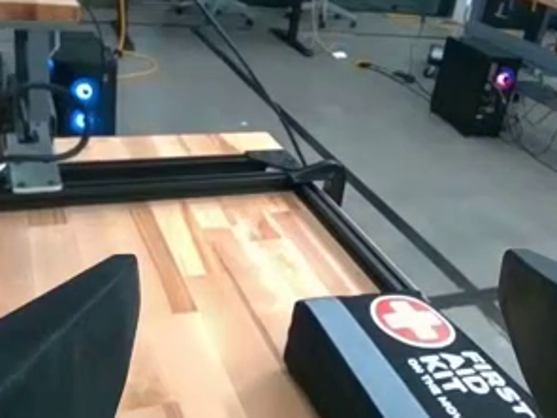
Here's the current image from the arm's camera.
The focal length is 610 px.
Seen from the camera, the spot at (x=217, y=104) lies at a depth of 3.5m.
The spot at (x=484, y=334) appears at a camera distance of 2.0m.
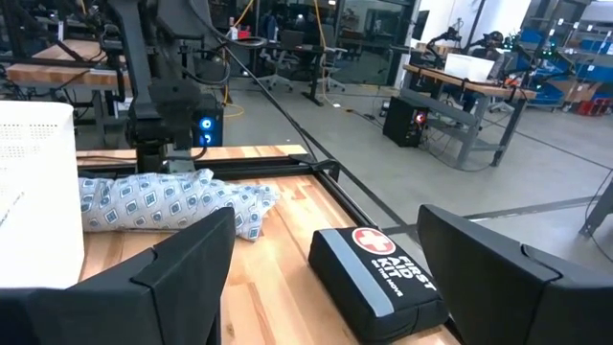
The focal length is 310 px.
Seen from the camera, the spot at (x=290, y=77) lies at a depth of 5.5m.
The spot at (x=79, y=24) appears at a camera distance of 2.2m.
